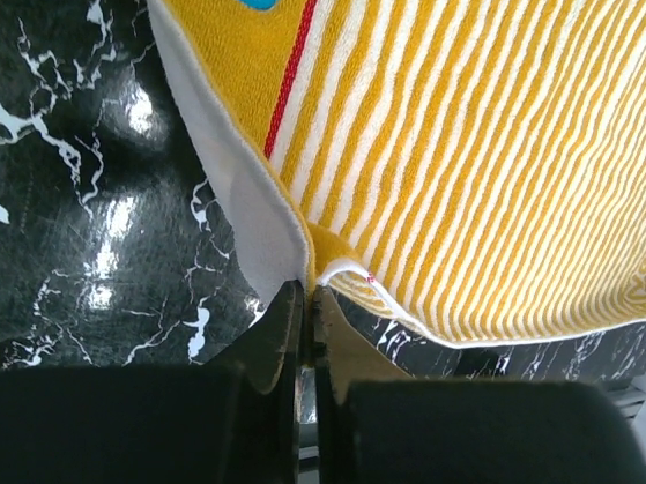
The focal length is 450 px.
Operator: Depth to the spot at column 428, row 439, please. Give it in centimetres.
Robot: 4.2 centimetres
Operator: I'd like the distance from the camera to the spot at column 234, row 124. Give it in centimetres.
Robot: 16.7 centimetres
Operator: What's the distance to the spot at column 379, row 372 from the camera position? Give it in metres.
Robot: 0.081 metres
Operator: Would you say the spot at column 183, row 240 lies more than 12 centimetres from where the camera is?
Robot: yes
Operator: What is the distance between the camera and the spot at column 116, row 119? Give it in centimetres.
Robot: 17.2 centimetres
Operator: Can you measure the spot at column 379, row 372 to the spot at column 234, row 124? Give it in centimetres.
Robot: 11.7 centimetres
